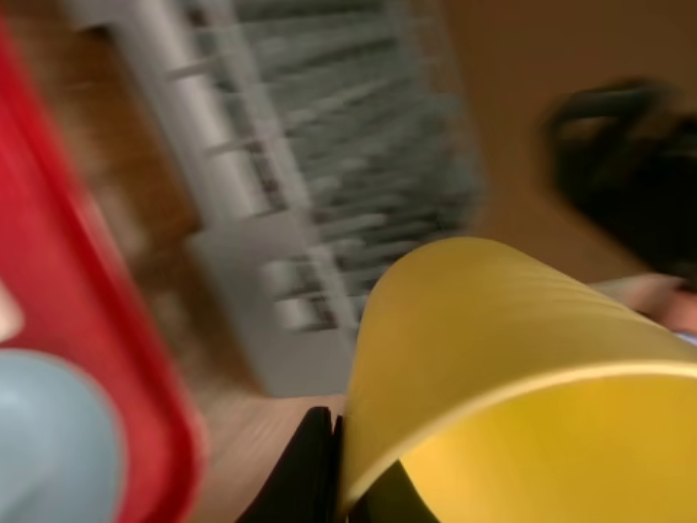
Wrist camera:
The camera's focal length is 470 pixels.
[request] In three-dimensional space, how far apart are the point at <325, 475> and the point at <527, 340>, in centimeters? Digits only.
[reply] 3.4
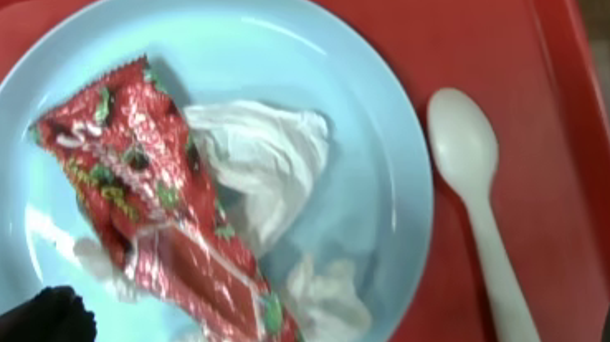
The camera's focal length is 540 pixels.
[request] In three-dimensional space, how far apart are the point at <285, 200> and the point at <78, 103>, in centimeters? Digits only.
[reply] 9.2
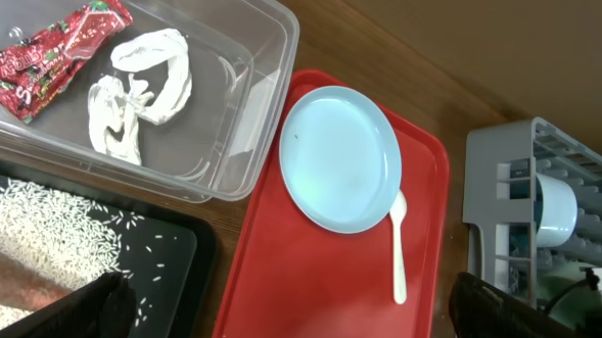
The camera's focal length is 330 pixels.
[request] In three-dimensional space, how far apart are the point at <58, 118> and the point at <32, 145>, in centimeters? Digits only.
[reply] 3.1
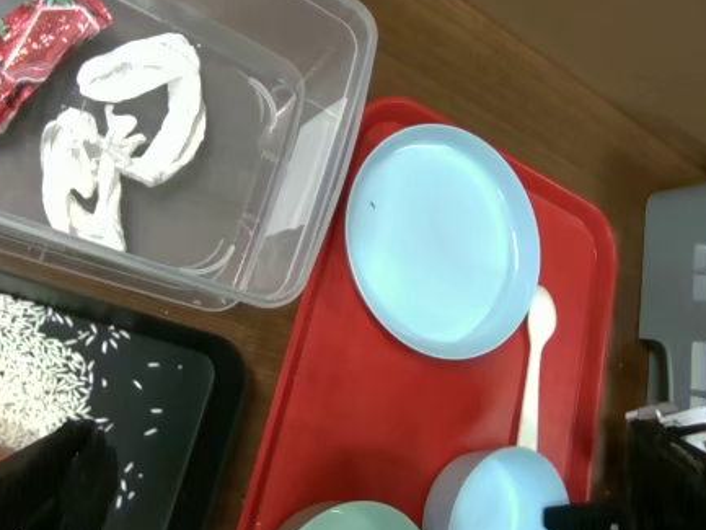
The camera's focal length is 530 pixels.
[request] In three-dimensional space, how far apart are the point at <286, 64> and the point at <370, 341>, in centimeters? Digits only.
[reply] 20.7
